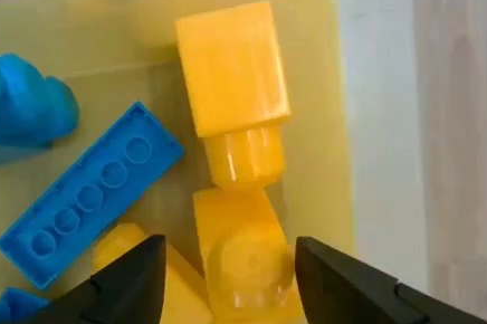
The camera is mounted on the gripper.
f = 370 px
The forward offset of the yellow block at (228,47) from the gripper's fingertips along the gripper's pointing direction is 2.8 cm.
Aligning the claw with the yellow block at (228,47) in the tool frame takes 0.1 cm to the left and 5.7 cm up.
